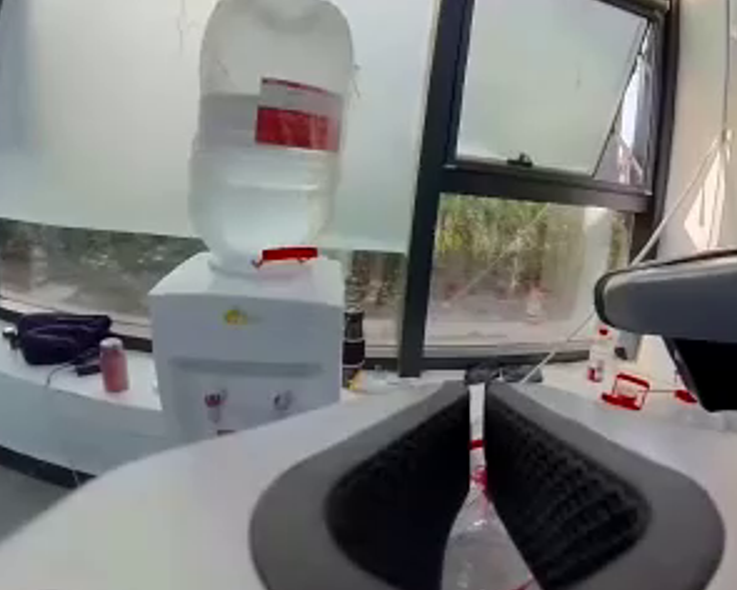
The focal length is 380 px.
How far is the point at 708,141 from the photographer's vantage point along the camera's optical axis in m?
0.888

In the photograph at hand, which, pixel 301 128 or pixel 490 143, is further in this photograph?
pixel 490 143

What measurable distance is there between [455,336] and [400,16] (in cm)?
115.9

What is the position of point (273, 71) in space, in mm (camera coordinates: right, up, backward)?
(-162, 330, -524)

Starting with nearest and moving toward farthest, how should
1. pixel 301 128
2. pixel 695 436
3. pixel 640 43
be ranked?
pixel 695 436, pixel 301 128, pixel 640 43

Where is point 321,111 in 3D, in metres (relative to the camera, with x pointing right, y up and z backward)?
(-0.089, 0.291, -0.577)

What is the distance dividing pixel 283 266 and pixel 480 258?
858 mm

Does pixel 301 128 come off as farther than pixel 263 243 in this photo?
No

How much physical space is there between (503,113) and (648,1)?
82.2 cm

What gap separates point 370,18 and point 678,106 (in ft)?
4.011

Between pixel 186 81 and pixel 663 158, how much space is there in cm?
175.7

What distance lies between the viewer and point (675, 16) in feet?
2.906

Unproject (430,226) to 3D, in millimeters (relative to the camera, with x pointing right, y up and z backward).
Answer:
(190, 211, -1159)

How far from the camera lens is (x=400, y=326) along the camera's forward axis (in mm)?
1295

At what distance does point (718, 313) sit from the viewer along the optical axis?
0.110 meters

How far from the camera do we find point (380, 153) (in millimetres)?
1152

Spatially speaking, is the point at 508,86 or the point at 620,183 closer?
the point at 508,86

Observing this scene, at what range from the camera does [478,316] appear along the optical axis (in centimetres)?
141.8

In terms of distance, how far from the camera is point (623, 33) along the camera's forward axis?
99.3 centimetres

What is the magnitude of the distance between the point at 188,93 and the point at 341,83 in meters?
0.775

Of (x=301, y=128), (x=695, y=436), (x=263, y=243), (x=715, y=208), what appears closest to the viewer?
(x=695, y=436)

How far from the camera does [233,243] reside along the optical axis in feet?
2.057

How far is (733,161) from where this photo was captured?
803mm
